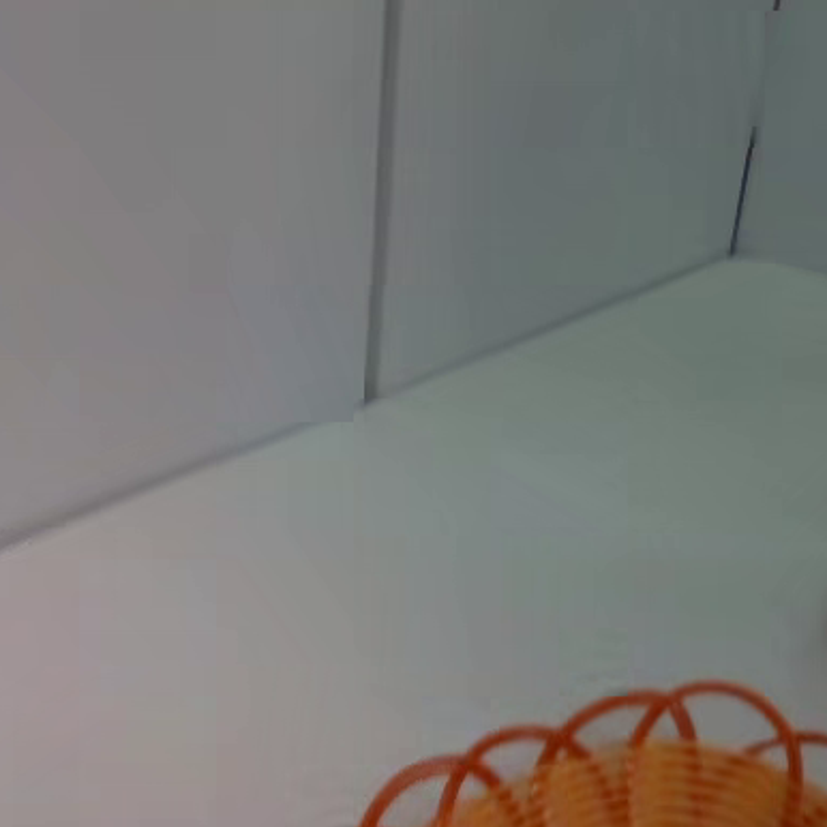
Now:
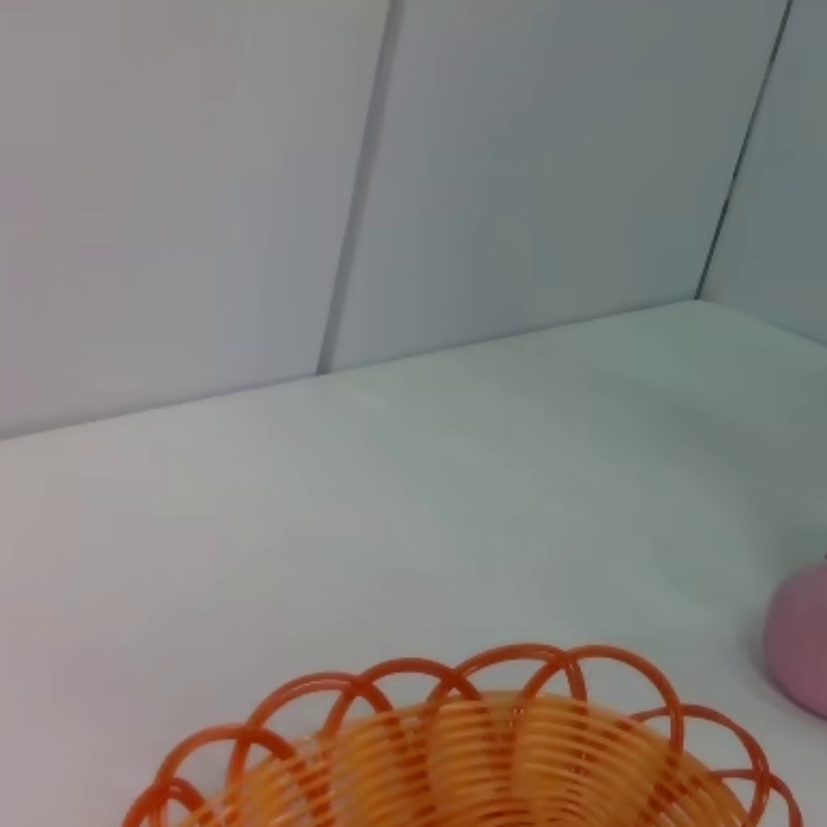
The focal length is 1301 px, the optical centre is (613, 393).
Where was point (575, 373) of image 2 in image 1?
[621, 359]
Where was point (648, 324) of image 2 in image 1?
[686, 292]
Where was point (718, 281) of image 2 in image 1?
[751, 233]
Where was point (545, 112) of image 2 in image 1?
[558, 98]
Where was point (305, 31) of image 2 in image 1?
[308, 61]
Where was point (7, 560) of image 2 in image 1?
[90, 653]
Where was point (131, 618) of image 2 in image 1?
[223, 699]
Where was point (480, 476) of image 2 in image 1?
[545, 488]
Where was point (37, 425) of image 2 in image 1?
[97, 501]
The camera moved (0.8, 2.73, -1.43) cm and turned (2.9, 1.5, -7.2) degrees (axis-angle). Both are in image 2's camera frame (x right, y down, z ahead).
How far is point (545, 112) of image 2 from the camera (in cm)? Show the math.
Same point in image 1: (558, 98)
Lens distortion: small
Without the rotation = (558, 98) rotated by (-2.9, -1.5, 7.2) degrees = (558, 159)
Shift in y = 159 - 112 = 47 px
Pixels from centre = 159 - 393 = -234 px
Depth = (focal length · move down - pixels from centre · move ahead) / shift = (1301 · 2.73 - (-234) · (-1.43)) / 47 = (3551.73 - 334.62) / 47 = 3217.11 / 47 = 68.4 cm
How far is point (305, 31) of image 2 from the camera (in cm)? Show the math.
Same point in image 1: (308, 61)
Lens distortion: small
Without the rotation = (308, 61) rotated by (-2.9, -1.5, 7.2) degrees = (316, 91)
Shift in y = 91 - 31 = 60 px
Pixels from centre = 91 - 393 = -302 px
Depth = (focal length · move down - pixels from centre · move ahead) / shift = (1301 · 2.73 - (-302) · (-1.43)) / 60 = (3551.73 - 431.86) / 60 = 3119.87 / 60 = 52.0 cm
